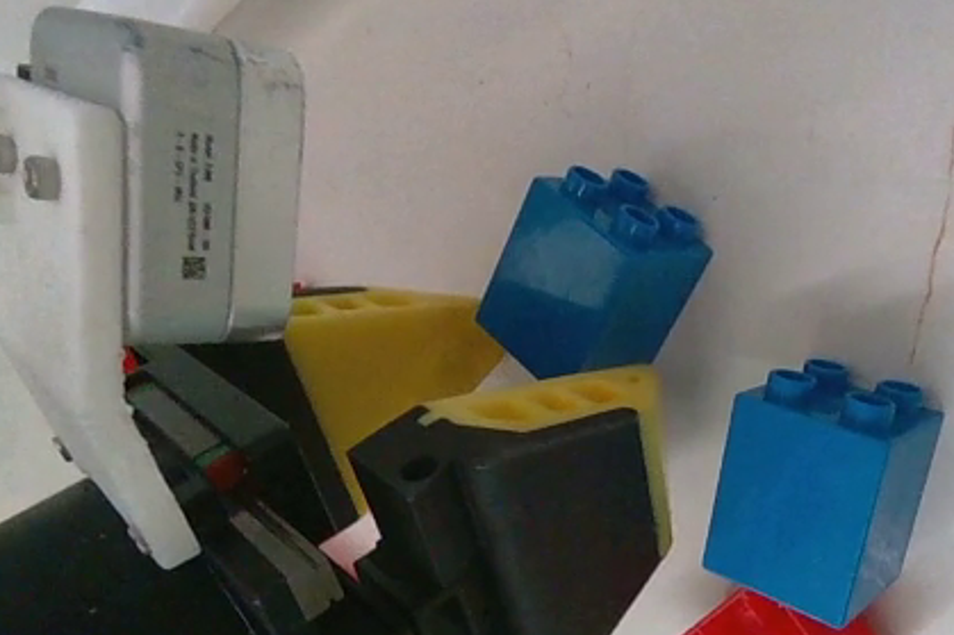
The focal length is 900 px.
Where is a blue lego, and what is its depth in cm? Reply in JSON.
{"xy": [599, 269], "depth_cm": 18.8}
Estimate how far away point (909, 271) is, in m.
0.18
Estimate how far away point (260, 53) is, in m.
0.12
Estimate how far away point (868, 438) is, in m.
0.16
